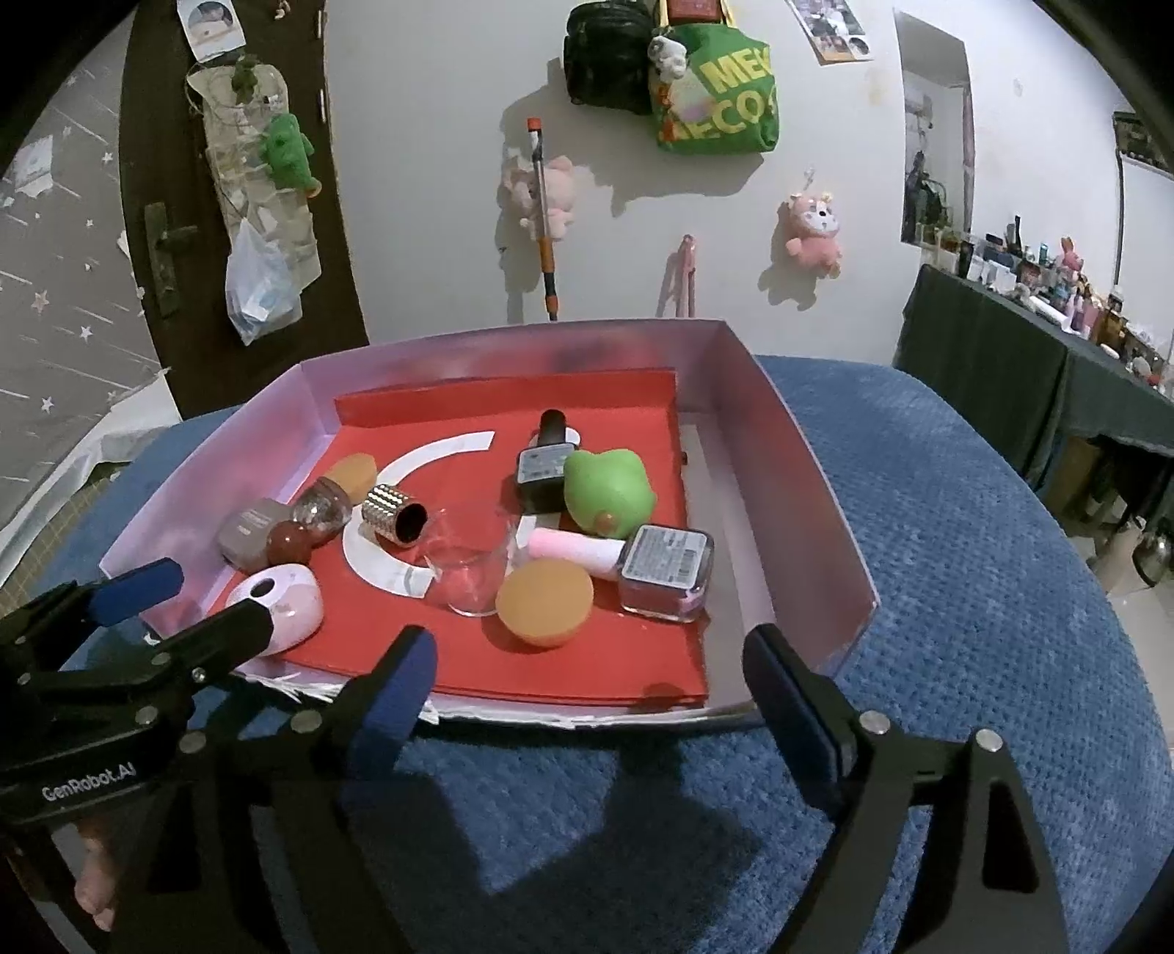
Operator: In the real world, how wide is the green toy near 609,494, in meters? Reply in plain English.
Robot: The real width of the green toy near 609,494 is roughly 0.039 meters.
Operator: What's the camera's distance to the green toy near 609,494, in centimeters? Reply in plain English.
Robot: The distance between the lens and the green toy near 609,494 is 18.6 centimeters.
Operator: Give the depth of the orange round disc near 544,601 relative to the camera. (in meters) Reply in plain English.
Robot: The distance between the lens and the orange round disc near 544,601 is 0.165 meters.
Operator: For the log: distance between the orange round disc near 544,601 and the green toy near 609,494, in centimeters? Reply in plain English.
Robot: In the real scene, the orange round disc near 544,601 and the green toy near 609,494 are separated by 5.2 centimeters, point to point.
